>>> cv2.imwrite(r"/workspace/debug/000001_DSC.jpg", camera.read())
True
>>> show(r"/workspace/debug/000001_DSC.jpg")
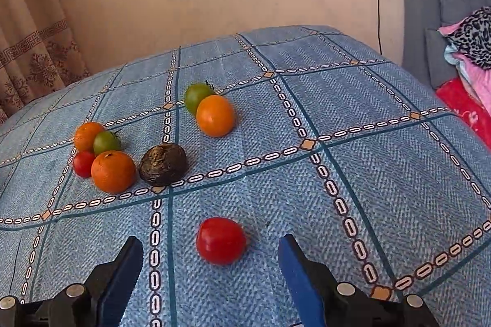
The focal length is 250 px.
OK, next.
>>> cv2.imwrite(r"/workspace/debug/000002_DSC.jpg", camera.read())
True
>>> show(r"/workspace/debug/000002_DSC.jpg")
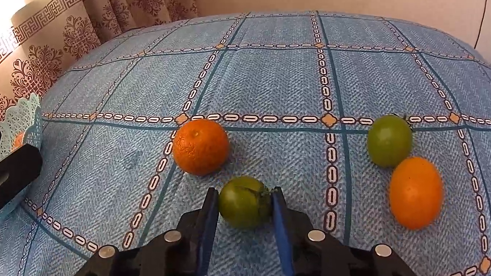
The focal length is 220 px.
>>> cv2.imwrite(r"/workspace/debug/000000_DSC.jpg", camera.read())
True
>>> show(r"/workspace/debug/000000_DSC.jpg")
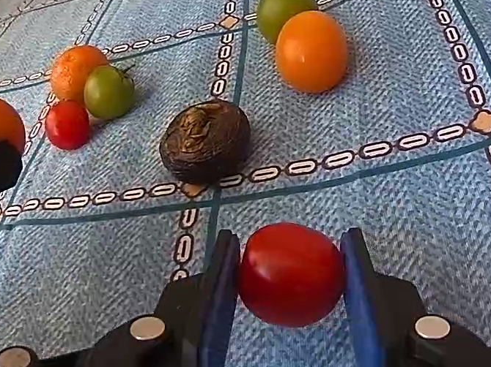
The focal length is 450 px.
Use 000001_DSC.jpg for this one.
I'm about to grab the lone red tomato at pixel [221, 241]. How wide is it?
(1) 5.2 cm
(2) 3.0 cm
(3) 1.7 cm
(2) 3.0 cm

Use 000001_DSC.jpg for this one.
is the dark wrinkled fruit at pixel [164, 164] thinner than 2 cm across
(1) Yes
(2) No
(2) No

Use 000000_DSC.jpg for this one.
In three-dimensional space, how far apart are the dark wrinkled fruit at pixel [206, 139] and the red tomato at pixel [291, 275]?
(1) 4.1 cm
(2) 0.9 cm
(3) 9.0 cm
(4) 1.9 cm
(3) 9.0 cm

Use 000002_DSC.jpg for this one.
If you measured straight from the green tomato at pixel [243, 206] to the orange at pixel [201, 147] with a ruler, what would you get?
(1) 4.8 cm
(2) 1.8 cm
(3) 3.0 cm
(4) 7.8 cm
(1) 4.8 cm

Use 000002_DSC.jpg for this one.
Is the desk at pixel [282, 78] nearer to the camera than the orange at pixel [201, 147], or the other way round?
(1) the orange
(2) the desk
(1) the orange

